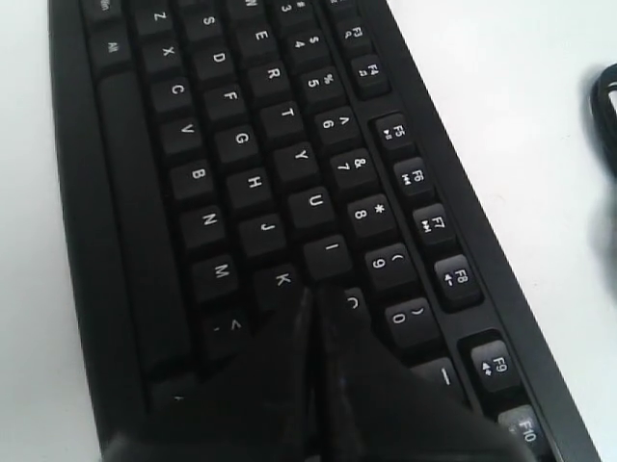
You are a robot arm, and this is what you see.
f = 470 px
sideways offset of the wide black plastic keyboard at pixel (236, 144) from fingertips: Left by 2.7cm
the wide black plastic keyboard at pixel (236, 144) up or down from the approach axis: Up
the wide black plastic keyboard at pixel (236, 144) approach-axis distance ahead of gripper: 7.5cm
